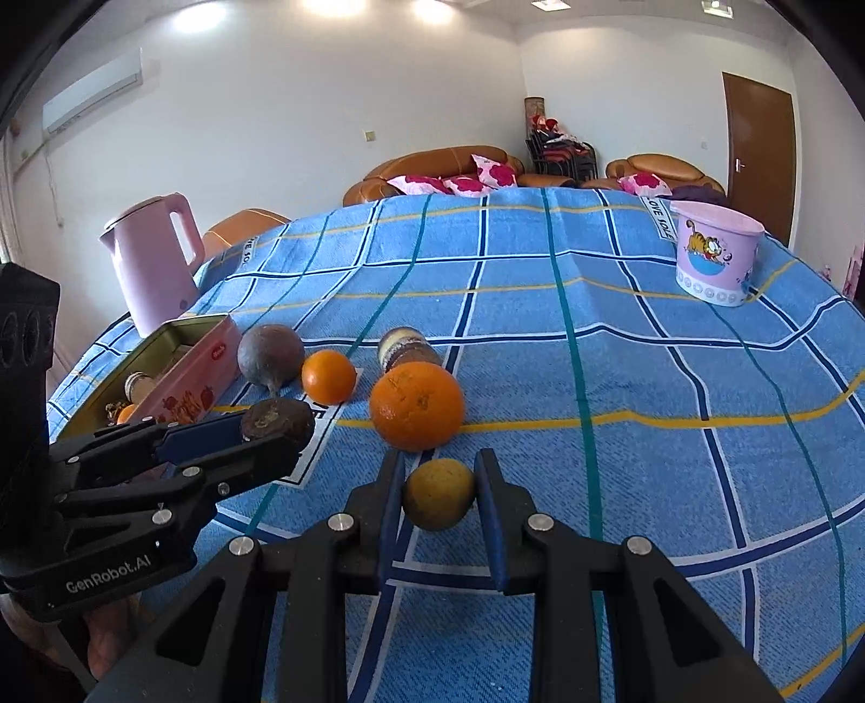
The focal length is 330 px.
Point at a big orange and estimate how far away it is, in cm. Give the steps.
Location: (416, 404)
Edge pixels: (371, 417), (462, 394)
Size in the image = sqrt((462 - 371)^2 + (417 - 394)^2) = 94 px
Actual size: about 4.5 cm
Depth = focal length * actual size / size in the image = 330 * 4.5 / 94 = 15.8 cm
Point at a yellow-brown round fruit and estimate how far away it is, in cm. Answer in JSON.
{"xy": [439, 489], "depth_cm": 10.4}
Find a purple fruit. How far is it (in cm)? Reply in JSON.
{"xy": [271, 352], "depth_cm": 20.1}
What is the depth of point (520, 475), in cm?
14.0
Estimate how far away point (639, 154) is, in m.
2.638
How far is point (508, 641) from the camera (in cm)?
8.6
